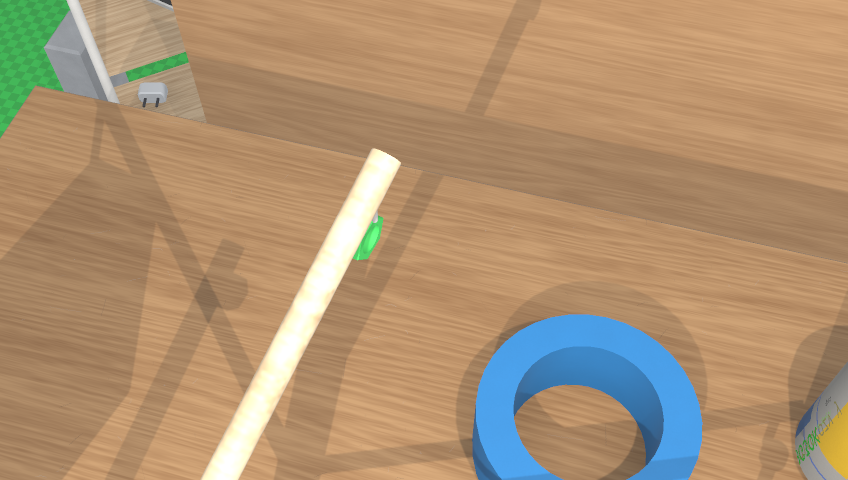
What distance is pixel (824, 457) from the camera at, in cm? Just the number. -> 49.0
Tell me the distance between the camera and pixel (620, 289). I need it in cm. Just the number. -> 58.4
Ranking pixel (181, 7) and pixel (503, 379) by distance from the camera, which comes out farther? -> pixel (181, 7)
Roughly how far is pixel (824, 457) from pixel (210, 475) in the actual scene, in cm? Just the number. -> 36.1
What's the distance from my viewpoint to pixel (577, 338), in cm? Just the number. -> 51.2
What distance is pixel (769, 125) from the camera at, in cm? Just the number. -> 79.9
How far from pixel (577, 338) is pixel (503, 379), in cm? Just the number. -> 4.7
